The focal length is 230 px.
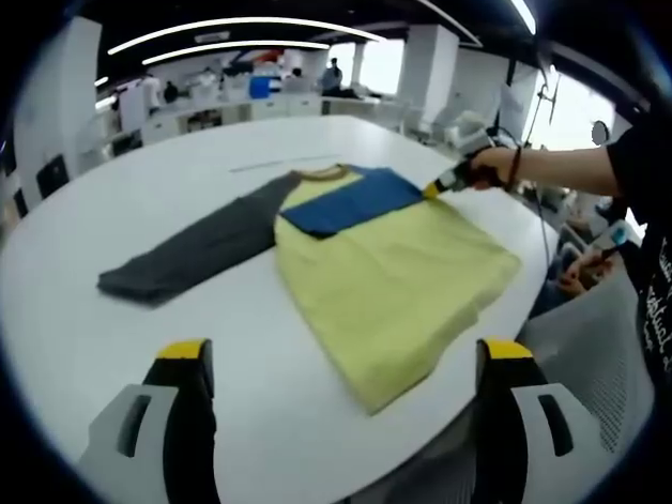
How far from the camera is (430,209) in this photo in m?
0.402

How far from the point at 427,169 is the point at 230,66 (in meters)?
5.977

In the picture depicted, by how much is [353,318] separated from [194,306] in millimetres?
171

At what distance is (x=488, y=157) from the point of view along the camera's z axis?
0.293 m

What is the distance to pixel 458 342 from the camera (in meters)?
0.204

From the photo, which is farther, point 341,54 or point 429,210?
point 341,54

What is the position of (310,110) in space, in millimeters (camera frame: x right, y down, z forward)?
(-292, -1571, 2179)

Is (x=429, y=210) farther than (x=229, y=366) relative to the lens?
Yes

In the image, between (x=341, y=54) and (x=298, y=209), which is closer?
(x=298, y=209)

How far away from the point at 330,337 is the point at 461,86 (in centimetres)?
520.2

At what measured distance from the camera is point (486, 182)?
1.085ft

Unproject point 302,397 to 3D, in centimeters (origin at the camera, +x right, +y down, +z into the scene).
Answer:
(-2.8, 12.0, 15.8)

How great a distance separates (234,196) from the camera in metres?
0.374

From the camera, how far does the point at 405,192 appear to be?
0.436 meters

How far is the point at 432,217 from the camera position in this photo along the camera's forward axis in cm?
38.0

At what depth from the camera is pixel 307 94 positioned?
7.630ft

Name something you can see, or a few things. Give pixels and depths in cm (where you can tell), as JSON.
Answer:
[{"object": "grey sleeve", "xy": [191, 252], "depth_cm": 25.9}, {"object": "garment", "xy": [393, 283], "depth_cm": 25.8}, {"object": "white desk", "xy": [120, 349]}, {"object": "brown collar", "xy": [325, 171], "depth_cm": 46.5}]

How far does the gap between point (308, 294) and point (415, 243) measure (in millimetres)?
176
